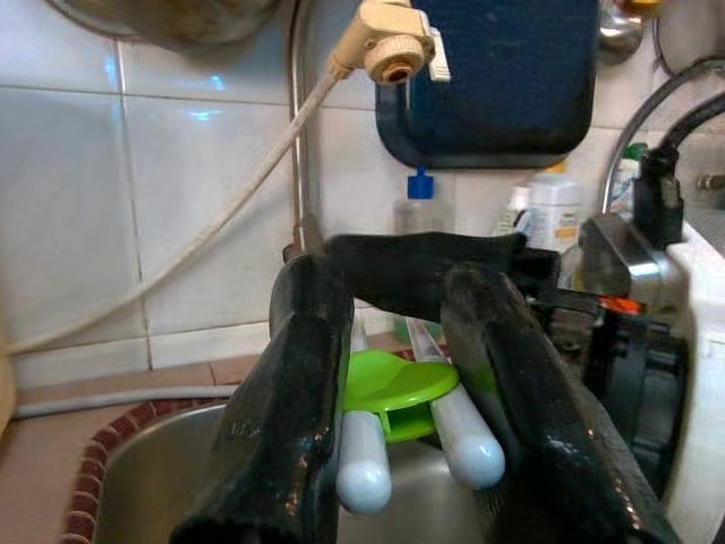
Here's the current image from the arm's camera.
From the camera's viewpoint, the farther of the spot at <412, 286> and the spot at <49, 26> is the spot at <49, 26>.
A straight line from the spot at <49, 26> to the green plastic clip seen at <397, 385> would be 478 millimeters long.
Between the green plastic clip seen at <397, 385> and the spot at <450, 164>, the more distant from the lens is the spot at <450, 164>.
